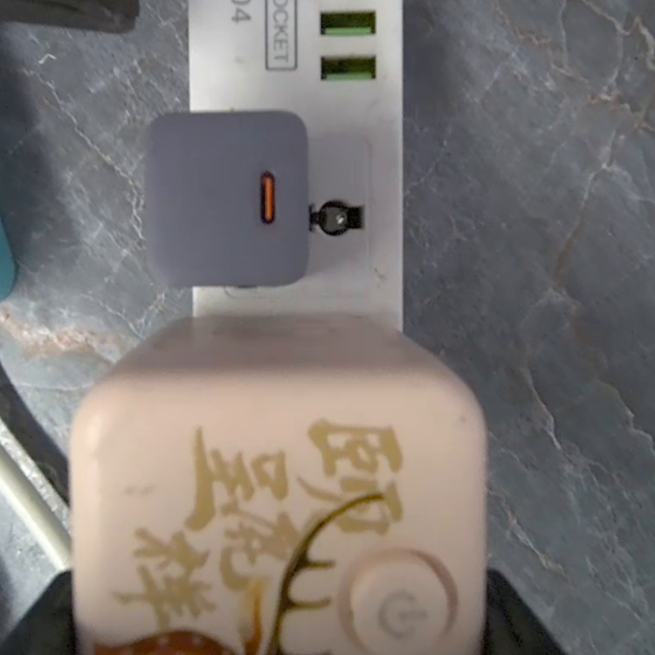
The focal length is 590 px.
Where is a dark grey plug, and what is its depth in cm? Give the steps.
Position in the image: (227, 191)
Opposite edges: (145, 199), (308, 198)
Apparent size = √((308 - 145)² + (199 - 198)²) = 163 px
True size ≈ 3.0 cm
Depth = focal length · true size / apparent size = 590 · 3.0 / 163 = 10.9 cm
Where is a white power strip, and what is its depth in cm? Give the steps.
Position in the image: (297, 2)
Opposite edges: (190, 87), (402, 86)
Apparent size = √((402 - 190)² + (87 - 86)²) = 212 px
True size ≈ 4.9 cm
Depth = focal length · true size / apparent size = 590 · 4.9 / 212 = 13.6 cm
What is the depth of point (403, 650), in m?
0.07
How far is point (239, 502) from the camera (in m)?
0.07
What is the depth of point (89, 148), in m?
0.16
